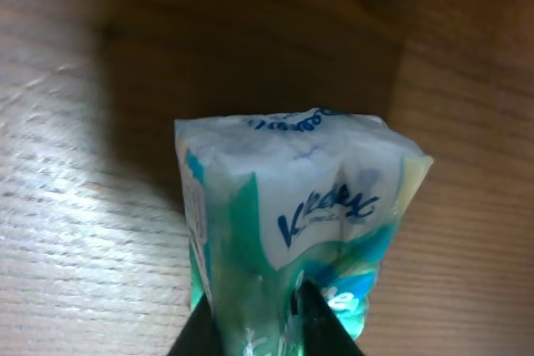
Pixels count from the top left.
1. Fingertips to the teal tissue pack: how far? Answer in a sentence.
The gap is 4.6 cm.
